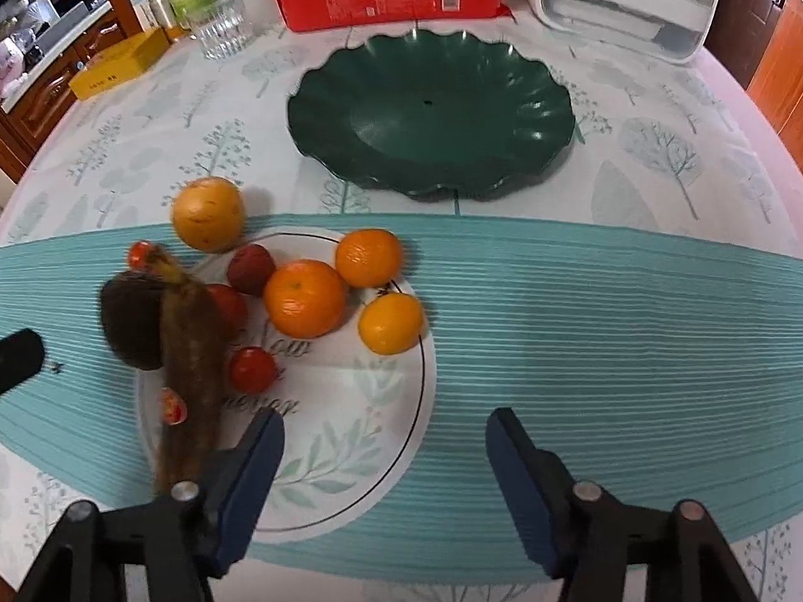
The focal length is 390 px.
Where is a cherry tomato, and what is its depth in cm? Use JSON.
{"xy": [251, 367], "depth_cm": 20.7}
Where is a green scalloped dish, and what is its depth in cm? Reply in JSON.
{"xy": [420, 112], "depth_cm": 29.8}
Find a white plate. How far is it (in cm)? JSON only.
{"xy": [357, 409], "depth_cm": 21.3}
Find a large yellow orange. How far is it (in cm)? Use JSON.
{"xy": [209, 215], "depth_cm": 22.8}
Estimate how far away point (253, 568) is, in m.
0.178
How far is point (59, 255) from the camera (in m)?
0.298
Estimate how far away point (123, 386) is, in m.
0.232
